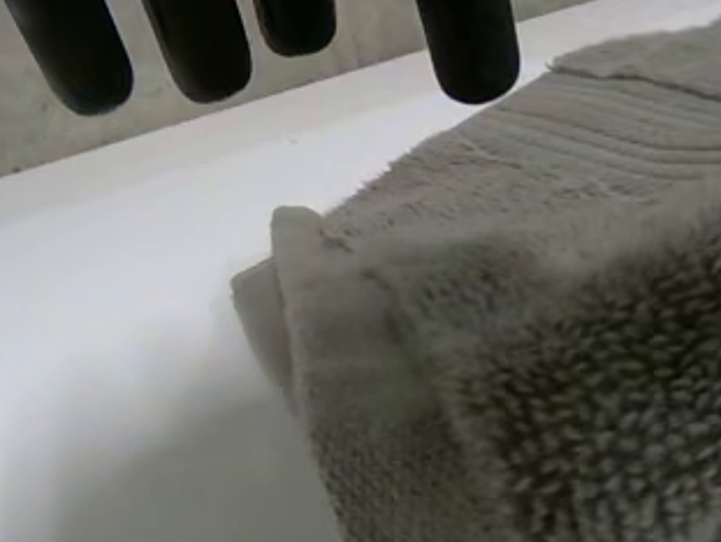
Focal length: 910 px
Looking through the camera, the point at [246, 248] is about 38.4cm away.
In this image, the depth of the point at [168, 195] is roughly 46.7cm.
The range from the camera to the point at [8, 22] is 55.9cm.
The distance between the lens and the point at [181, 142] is 55.4cm.
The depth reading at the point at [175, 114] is 60.0cm.
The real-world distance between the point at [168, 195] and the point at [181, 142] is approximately 9.6cm.
